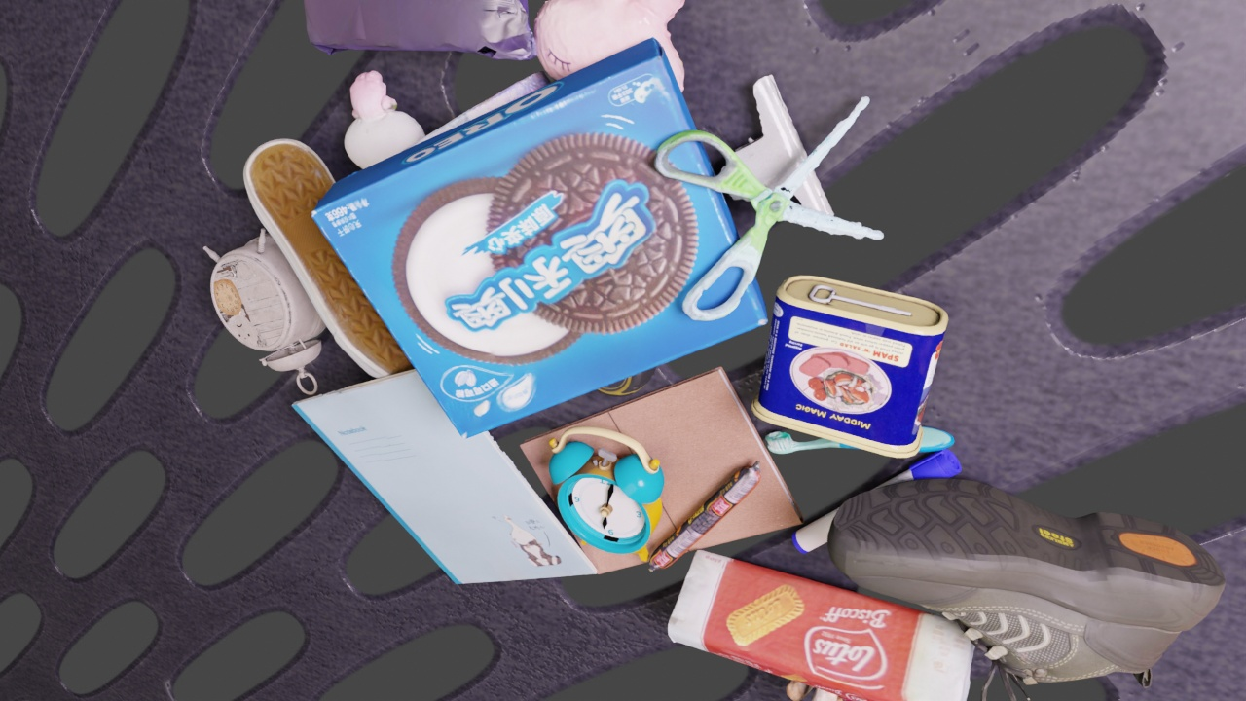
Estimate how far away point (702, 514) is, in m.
0.707
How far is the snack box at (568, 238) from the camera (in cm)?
59.1
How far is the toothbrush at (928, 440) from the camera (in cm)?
64.4
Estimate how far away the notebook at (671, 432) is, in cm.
74.2
